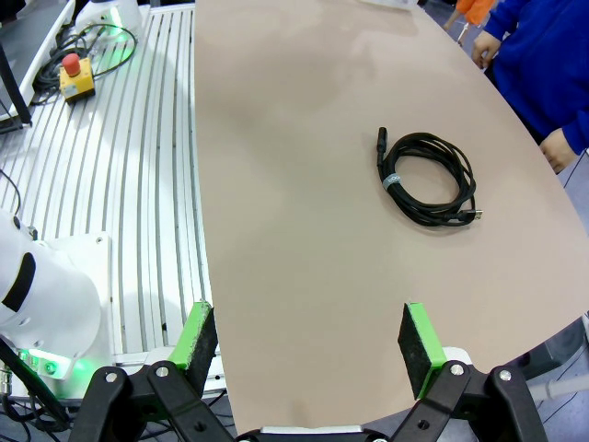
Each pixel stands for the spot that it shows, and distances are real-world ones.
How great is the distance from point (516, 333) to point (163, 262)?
476 mm

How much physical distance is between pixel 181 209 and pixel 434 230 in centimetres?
36.7

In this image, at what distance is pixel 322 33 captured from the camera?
21.72 inches

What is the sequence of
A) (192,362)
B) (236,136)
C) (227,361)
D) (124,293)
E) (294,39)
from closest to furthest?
(192,362) → (227,361) → (236,136) → (124,293) → (294,39)

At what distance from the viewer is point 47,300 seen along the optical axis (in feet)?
0.925

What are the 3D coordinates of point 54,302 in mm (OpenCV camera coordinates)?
(-269, 81, 297)

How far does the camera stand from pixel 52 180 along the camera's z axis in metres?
0.492

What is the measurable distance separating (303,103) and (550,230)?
419 millimetres

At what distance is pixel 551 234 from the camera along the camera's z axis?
39.9 centimetres

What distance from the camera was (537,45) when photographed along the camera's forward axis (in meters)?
0.573

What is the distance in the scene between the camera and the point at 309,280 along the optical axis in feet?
1.042

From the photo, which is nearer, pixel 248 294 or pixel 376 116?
pixel 248 294

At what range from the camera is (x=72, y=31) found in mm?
702

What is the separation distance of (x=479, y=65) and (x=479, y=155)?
2.047 ft

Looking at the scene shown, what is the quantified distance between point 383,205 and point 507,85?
0.712m

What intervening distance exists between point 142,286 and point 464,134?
53.6cm

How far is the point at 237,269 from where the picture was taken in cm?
31.2

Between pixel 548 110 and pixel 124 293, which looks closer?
pixel 124 293

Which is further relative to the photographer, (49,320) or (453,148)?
(453,148)

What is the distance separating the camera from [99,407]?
0.073m

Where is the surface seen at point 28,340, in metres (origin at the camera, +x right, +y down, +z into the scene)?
(-0.292, 0.121, 0.265)

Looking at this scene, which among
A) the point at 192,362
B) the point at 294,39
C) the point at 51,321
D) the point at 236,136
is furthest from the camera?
the point at 294,39

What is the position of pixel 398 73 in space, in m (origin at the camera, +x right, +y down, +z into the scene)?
(0.178, -0.273, 0.518)
